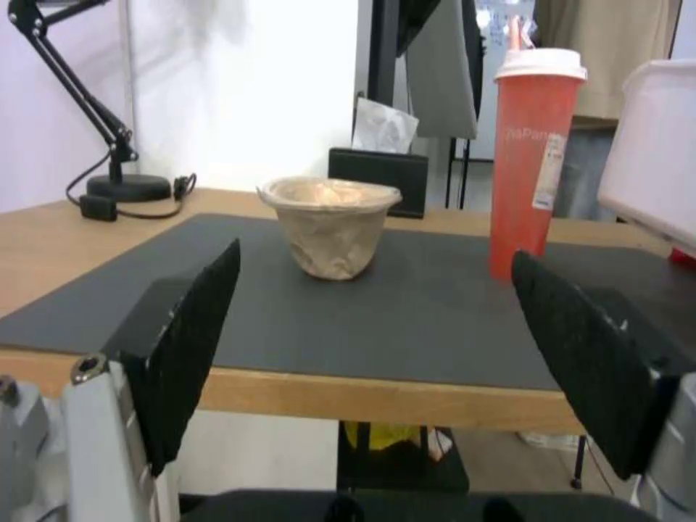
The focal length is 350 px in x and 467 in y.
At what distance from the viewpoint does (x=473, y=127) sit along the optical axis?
1722mm

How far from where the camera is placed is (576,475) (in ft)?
4.021

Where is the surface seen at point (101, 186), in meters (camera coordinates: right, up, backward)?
(-0.457, 0.107, -0.645)

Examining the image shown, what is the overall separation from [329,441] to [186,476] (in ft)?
1.465

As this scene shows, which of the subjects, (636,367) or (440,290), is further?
(440,290)

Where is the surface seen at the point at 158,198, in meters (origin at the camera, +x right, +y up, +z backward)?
(-0.370, 0.096, -0.684)

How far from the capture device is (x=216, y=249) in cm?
44.5

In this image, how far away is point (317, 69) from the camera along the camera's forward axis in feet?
2.654

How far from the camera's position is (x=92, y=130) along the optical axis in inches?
32.92

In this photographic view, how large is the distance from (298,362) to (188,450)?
0.971m

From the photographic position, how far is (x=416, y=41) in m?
1.793

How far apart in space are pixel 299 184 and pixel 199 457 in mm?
863

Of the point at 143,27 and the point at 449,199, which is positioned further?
the point at 449,199

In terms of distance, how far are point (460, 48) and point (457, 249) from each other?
134.0cm

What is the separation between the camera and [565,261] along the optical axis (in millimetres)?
513

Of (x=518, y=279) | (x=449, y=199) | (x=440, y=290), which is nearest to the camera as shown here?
(x=518, y=279)

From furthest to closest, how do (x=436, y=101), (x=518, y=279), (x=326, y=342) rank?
1. (x=436, y=101)
2. (x=326, y=342)
3. (x=518, y=279)

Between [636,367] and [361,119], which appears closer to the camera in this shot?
[636,367]

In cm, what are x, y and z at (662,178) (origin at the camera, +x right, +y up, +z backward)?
(26.9, 5.4, -29.5)

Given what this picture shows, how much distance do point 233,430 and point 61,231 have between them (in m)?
0.684

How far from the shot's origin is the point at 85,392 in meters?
0.069

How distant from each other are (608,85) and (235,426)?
1364mm

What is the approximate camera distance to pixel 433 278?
41.0 centimetres
